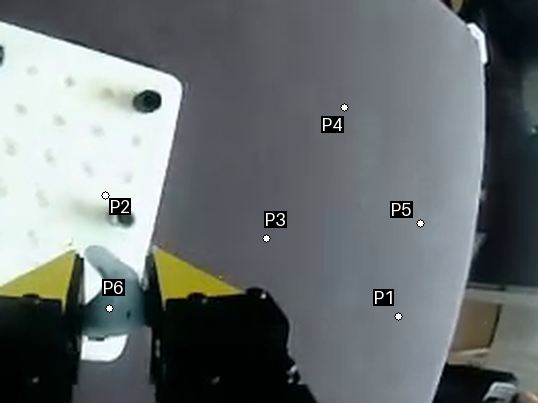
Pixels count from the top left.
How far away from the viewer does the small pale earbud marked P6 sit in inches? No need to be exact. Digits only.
4
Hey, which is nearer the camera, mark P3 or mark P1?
mark P3
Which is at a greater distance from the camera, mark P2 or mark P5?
mark P5
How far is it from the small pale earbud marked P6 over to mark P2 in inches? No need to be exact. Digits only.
5
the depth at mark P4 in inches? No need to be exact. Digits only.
12
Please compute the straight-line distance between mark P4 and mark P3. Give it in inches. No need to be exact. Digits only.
4
